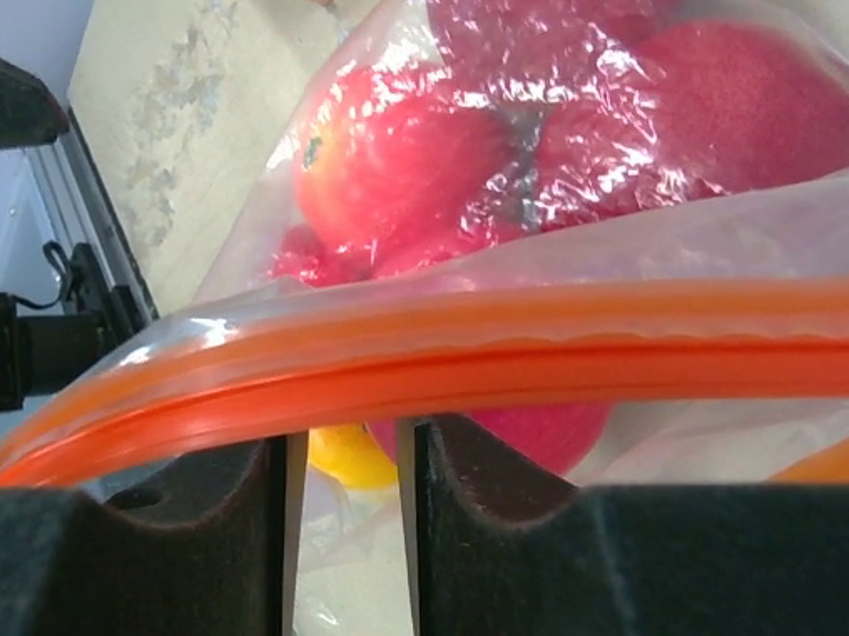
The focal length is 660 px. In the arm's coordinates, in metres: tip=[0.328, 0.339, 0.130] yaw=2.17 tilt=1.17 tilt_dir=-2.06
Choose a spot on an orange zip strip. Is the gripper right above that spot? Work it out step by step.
Orange zip strip: at (772, 338)
Spot straight below the gripper: (601, 357)
Error right in the image ~ 0.086 m
Error up in the image ~ 0.007 m
Image right, in the arm's axes = (cos(yaw), sin(yaw)) = (cos(2.17), sin(2.17)) = (-0.564, 0.826)
Image up, in the arm's axes = (-sin(yaw), cos(yaw)) = (-0.826, -0.564)
Move = error right * image right + error up * image up = 0.086 * (-0.564, 0.826) + 0.007 * (-0.826, -0.564) = (-0.054, 0.067) m
Goal = tip + move = (0.328, 0.339) + (-0.054, 0.067) = (0.274, 0.406) m
Distance to move = sqrt((-0.054)**2 + 0.067**2) = 0.086 m
Lined up (within 0.02 m)? 0.086 >= 0.02, so no
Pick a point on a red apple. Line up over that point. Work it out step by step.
Red apple: at (721, 107)
Spot straight below the gripper: (601, 357)
Error right in the image ~ 0.061 m
Error up in the image ~ 0.058 m
Image right, in the arm's axes = (cos(yaw), sin(yaw)) = (cos(2.17), sin(2.17)) = (-0.564, 0.826)
Image up, in the arm's axes = (-sin(yaw), cos(yaw)) = (-0.826, -0.564)
Move = error right * image right + error up * image up = 0.061 * (-0.564, 0.826) + 0.058 * (-0.826, -0.564) = (-0.082, 0.018) m
Goal = tip + move = (0.328, 0.339) + (-0.082, 0.018) = (0.246, 0.357) m
Distance to move = sqrt((-0.082)**2 + 0.018**2) = 0.084 m
Lined up already (within 0.02 m)? 0.084 >= 0.02, so no
